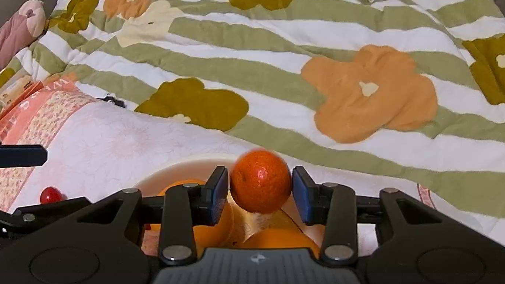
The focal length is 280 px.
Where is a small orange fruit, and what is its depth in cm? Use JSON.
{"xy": [260, 176], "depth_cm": 13.1}
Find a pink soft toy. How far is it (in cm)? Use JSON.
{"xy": [26, 25], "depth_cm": 77.9}
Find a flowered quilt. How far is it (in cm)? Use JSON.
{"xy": [389, 67], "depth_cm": 51.3}
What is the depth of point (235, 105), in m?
0.536
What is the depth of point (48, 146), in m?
0.310
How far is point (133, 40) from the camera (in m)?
0.807
